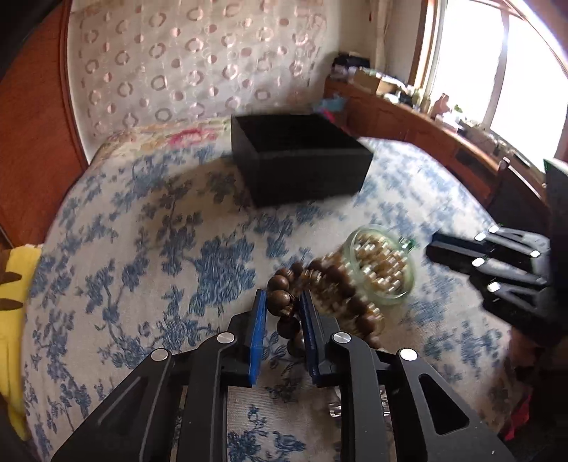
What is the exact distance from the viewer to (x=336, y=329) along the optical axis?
0.083 metres

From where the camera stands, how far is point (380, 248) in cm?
17.0

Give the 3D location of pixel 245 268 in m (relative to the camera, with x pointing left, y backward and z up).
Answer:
(0.029, -0.164, -0.020)

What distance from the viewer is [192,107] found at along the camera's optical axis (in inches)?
62.38

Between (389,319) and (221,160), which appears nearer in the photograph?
(389,319)

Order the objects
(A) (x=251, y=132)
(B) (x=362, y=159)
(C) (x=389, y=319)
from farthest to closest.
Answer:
(A) (x=251, y=132), (B) (x=362, y=159), (C) (x=389, y=319)

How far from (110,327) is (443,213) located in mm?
390

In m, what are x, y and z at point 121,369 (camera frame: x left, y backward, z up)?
(0.110, -0.098, -0.086)

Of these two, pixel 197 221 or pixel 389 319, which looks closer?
pixel 389 319

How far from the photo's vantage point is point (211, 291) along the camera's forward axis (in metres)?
0.149

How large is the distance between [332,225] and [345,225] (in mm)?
13

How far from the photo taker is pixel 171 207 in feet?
0.663

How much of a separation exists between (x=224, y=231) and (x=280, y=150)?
15.2 centimetres

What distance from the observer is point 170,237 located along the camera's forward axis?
0.176 metres

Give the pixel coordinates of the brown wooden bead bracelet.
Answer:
(284,302)

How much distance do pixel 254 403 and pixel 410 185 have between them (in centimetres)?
32.4

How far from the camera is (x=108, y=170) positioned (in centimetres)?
24.9

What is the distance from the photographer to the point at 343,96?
5.381 ft
